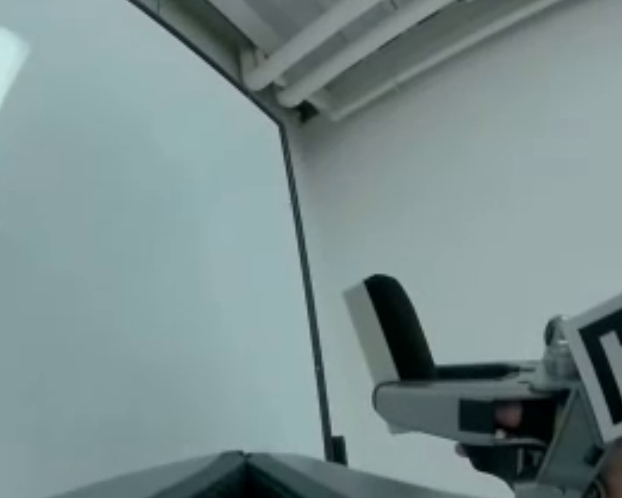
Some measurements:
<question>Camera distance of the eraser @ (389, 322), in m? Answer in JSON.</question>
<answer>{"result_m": 0.251}</answer>
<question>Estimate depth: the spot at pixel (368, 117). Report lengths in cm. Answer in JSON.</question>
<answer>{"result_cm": 176.0}</answer>
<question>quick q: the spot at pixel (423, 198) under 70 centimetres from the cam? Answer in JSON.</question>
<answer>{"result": false}</answer>
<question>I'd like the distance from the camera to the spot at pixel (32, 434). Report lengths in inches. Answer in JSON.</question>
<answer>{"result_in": 6.2}</answer>
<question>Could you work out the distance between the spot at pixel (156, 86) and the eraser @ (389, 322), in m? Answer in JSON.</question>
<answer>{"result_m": 0.386}</answer>
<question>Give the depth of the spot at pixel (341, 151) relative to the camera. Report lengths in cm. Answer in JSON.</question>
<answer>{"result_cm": 177.0}</answer>
